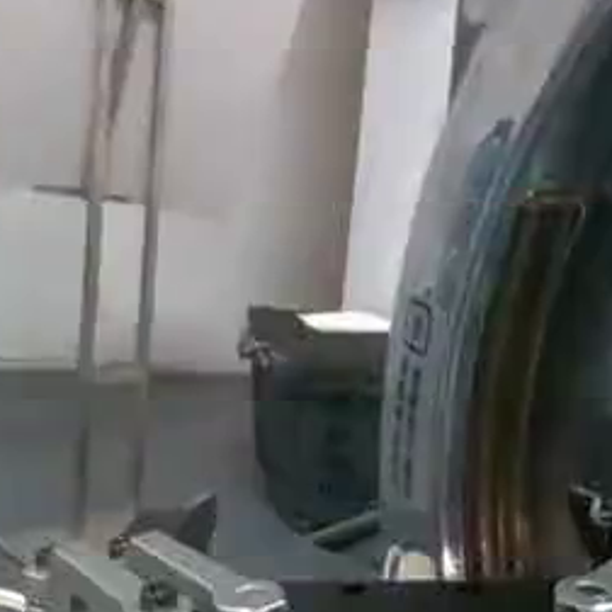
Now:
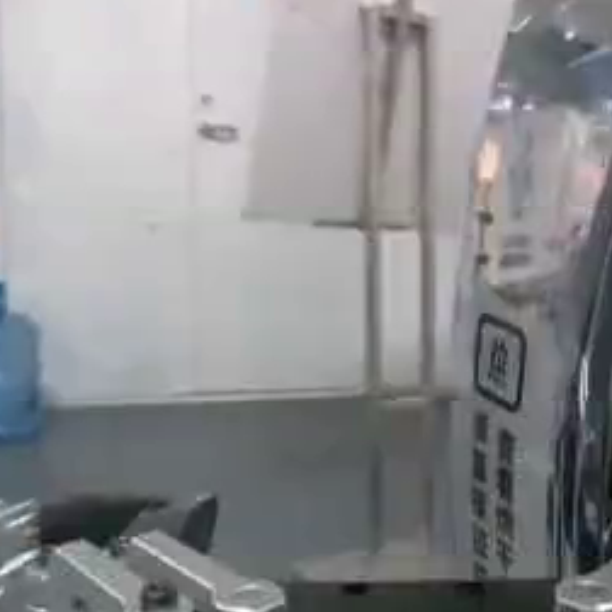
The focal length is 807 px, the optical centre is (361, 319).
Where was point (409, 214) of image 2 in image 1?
[134, 188]
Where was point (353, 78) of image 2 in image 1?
[83, 44]
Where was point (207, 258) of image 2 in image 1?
out of view
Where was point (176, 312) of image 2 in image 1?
out of view
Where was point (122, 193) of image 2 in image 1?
out of view
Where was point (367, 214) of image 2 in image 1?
[90, 183]
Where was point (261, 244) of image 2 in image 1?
out of view
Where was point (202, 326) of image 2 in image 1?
out of view
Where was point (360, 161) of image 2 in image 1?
[86, 129]
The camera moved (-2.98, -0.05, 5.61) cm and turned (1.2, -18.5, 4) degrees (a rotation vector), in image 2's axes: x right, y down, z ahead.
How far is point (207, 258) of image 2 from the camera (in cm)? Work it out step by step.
Match in image 1: out of view, so can't triangulate
Depth by eye ≈ 308.3 cm
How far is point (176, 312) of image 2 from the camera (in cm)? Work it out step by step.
Match in image 1: out of view, so can't triangulate
Depth by eye ≈ 308.5 cm
